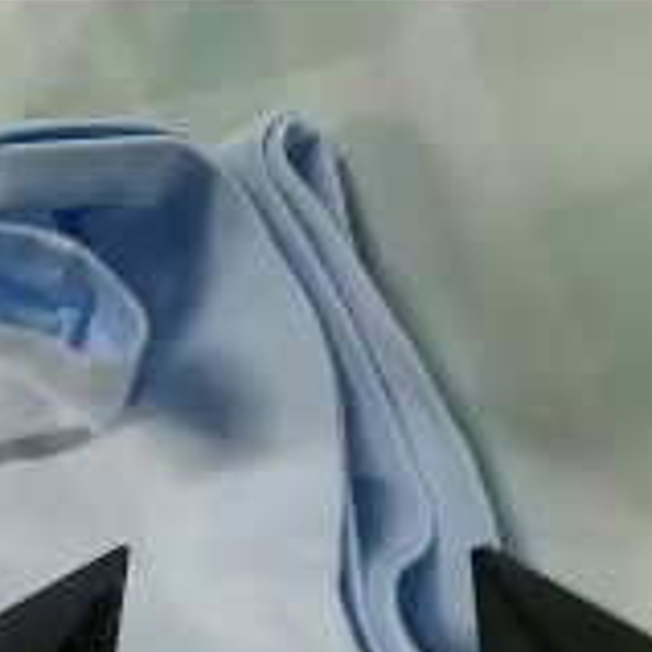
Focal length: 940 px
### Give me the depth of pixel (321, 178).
I'd estimate 0.18 m.

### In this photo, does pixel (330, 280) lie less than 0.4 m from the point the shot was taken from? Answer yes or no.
yes

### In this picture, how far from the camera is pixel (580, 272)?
Depth: 0.16 m.

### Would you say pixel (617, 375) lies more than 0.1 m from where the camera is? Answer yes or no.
yes

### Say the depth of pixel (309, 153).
It's roughly 0.18 m from the lens.

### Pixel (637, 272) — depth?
Somewhere near 0.16 m.

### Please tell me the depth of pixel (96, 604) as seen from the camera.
Looks like 0.16 m.

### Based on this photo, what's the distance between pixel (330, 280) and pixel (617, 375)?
About 0.06 m.

